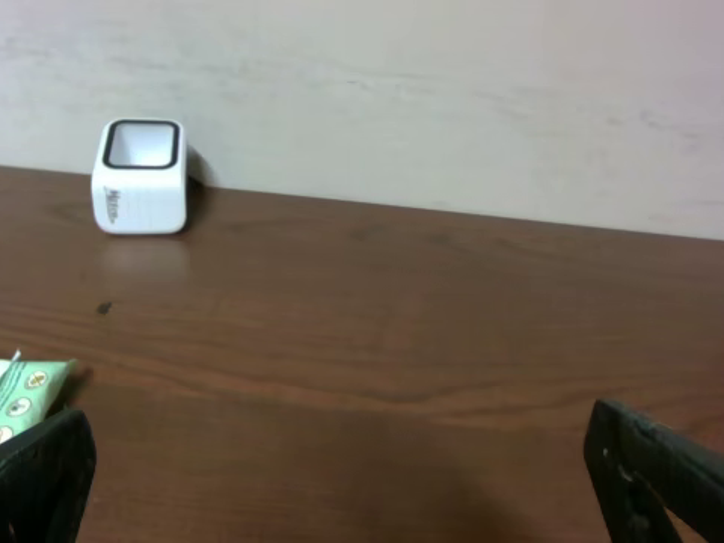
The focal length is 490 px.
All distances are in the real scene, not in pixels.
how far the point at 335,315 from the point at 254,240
About 14.6 centimetres apart.
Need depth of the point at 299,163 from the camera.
The point at 299,163 sits about 58.1 centimetres away.
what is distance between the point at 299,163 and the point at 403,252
About 17.2 centimetres.
